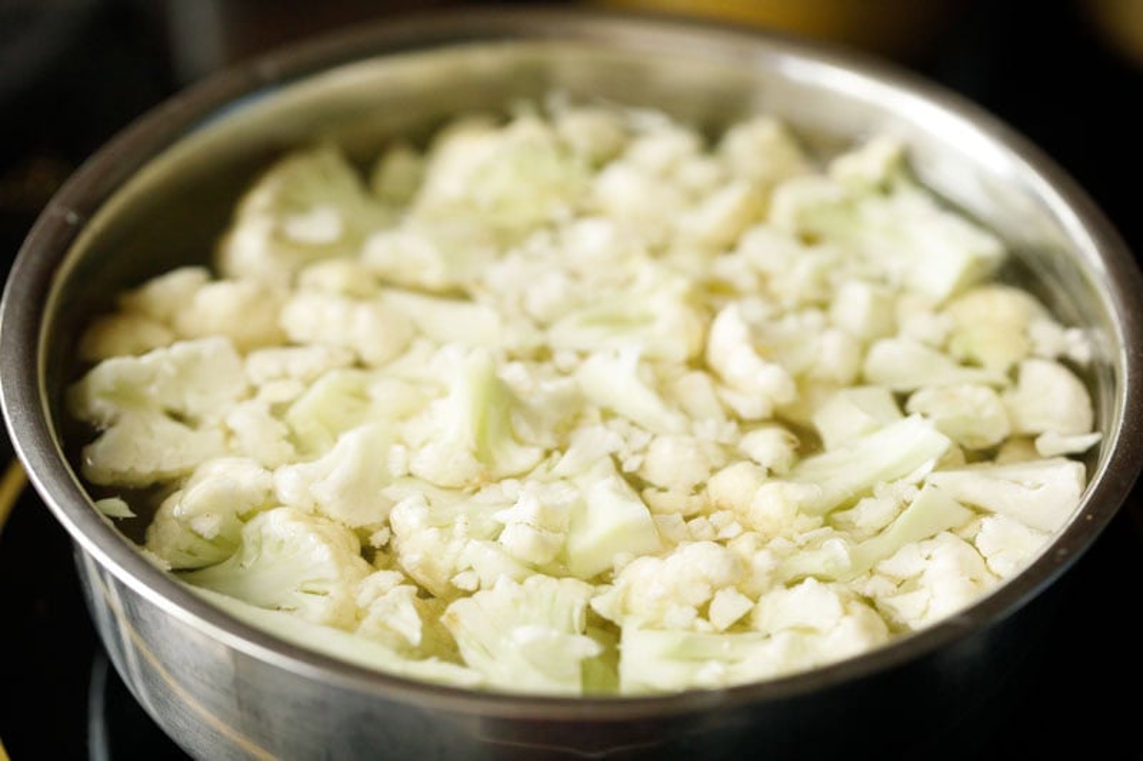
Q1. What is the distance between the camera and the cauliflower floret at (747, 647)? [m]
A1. roughly 0.373 m

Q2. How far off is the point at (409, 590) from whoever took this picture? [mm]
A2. roughly 384 mm

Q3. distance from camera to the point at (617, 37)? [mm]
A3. roughly 532 mm

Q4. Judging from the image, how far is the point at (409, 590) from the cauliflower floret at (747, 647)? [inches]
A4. roughly 2.6 in

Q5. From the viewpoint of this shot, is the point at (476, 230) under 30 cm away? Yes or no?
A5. no

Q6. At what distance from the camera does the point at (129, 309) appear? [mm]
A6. roughly 461 mm

